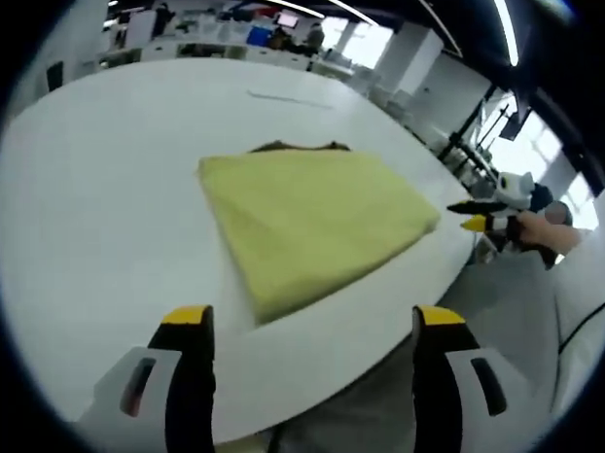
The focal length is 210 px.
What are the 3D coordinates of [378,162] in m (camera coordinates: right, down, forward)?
(0.158, -0.133, 0.396)

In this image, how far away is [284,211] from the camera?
0.223 meters

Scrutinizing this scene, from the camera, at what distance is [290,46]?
1790 millimetres

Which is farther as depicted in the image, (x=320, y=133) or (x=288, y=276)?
(x=320, y=133)

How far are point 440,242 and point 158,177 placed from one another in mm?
446

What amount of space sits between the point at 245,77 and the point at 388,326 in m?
0.768

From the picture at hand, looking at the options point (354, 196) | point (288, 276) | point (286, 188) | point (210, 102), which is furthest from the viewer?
point (210, 102)

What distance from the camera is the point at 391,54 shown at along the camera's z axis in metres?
2.929

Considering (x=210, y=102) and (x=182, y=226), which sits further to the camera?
(x=210, y=102)

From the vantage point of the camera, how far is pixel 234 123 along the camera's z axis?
12.68 inches

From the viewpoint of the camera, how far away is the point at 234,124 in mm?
320

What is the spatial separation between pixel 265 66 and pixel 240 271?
39.71 inches

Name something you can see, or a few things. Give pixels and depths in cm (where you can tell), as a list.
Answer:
- white table [99, 218]
- yellow garment [318, 221]: 23.1 cm
- dark strip [300, 146]: 33.9 cm

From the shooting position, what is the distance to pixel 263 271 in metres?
0.162

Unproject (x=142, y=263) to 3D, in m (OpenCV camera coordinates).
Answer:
(-0.140, 0.033, 0.138)

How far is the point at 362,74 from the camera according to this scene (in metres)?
1.992

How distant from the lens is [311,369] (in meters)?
0.137

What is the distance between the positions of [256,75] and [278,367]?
82.9cm
